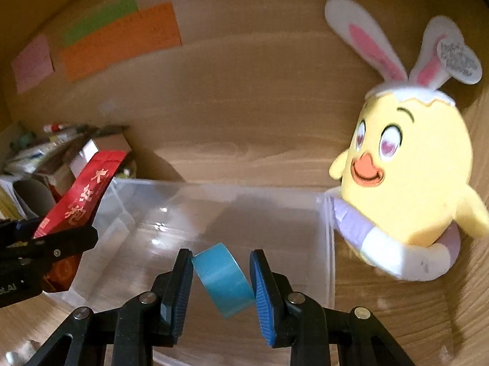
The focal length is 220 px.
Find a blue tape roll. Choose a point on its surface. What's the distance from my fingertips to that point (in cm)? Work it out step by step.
Where the fingertips would meet: pixel (220, 263), depth ≈ 12.9 cm
Blue tape roll: pixel (222, 277), depth ≈ 10.1 cm
Forward = object depth - fingertip depth = 10.1 - 12.9 = -2.8 cm
Right of the fingertips ≈ 0.0 cm
Down from the fingertips ≈ -0.1 cm
Straight-line distance = sqrt(forward^2 + right^2 + down^2) = sqrt((-2.8)^2 + 0.0^2 + (-0.1)^2) = 2.8 cm
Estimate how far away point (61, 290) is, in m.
0.123
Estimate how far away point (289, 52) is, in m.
0.197
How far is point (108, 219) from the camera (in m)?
0.263
